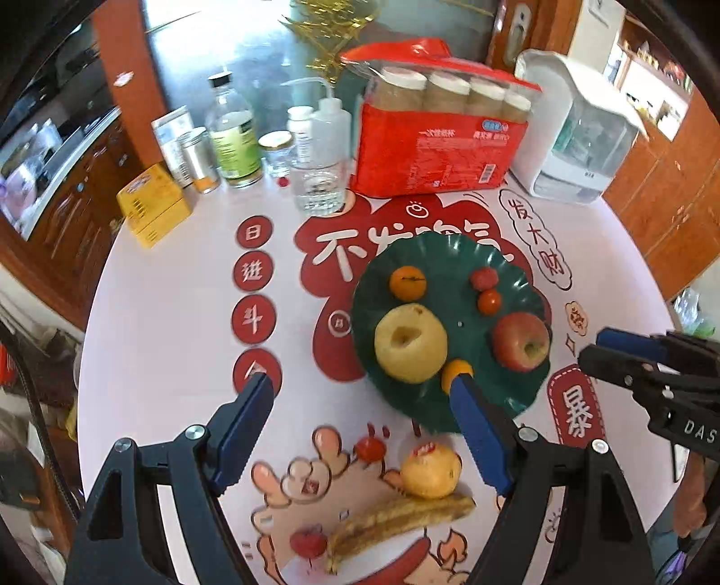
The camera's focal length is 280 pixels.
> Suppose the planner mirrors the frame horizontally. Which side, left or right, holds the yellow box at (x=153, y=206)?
right
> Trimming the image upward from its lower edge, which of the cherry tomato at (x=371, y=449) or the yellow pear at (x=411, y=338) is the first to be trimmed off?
the cherry tomato
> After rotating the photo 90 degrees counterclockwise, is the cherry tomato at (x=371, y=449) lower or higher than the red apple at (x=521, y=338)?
lower
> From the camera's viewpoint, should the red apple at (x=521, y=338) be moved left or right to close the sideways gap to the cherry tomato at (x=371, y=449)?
left
